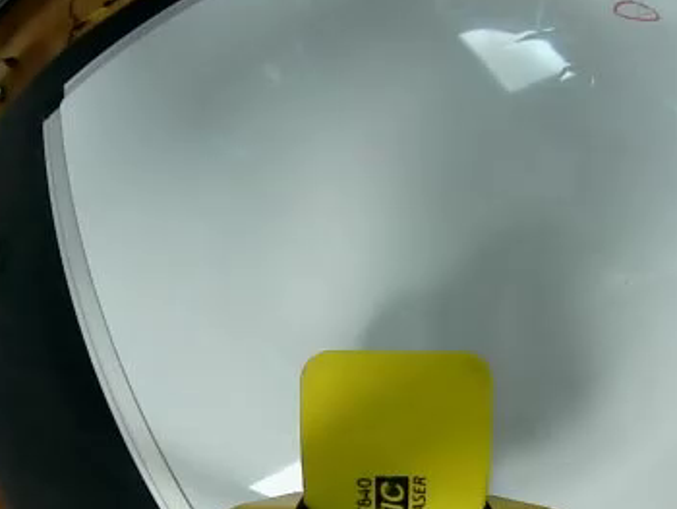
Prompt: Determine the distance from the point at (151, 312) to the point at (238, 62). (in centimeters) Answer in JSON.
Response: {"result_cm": 13.8}

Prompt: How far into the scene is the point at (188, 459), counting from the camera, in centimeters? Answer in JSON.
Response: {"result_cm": 15.6}

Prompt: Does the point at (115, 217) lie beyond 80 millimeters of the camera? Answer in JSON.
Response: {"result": true}

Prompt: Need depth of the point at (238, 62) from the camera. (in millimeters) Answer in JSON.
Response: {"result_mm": 206}

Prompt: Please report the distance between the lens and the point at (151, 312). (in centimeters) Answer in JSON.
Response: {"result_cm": 17.6}

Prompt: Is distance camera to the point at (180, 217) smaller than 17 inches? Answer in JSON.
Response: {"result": true}

